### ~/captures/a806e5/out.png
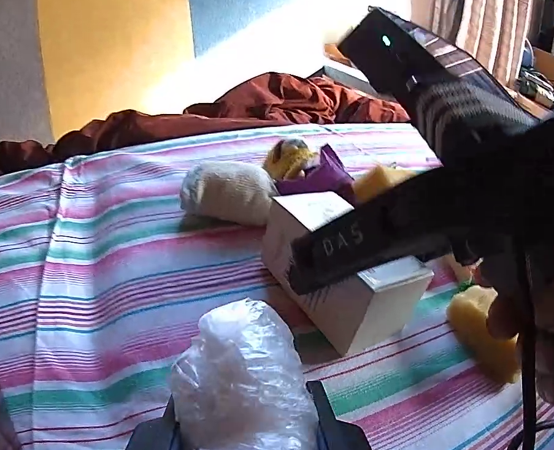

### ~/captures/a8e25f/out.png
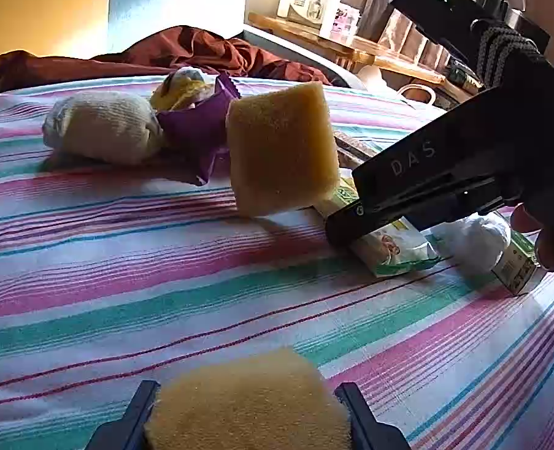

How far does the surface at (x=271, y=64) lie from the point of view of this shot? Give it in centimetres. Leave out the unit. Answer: 70.0
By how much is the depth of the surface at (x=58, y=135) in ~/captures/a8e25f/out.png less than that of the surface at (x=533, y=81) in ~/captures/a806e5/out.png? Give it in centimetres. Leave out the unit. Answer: 124.0
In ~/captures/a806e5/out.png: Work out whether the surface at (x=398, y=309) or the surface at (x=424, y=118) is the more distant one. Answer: surface at (x=398, y=309)
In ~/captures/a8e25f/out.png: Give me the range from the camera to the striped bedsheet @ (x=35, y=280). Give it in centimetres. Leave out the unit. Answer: 13.9
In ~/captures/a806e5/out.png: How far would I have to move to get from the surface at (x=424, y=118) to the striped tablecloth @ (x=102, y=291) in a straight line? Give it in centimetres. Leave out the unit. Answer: 22.5
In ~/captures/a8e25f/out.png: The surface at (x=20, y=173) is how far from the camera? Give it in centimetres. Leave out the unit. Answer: 20.0
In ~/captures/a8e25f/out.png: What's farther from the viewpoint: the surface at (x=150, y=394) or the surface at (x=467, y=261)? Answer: surface at (x=467, y=261)
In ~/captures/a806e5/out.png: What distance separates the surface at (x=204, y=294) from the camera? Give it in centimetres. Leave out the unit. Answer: 23.6
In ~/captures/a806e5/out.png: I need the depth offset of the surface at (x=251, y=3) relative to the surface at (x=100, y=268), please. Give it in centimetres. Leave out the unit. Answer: 63.9
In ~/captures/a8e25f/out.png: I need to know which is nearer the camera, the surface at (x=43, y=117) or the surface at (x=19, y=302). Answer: surface at (x=19, y=302)
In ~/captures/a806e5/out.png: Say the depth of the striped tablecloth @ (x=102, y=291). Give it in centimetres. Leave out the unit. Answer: 23.8
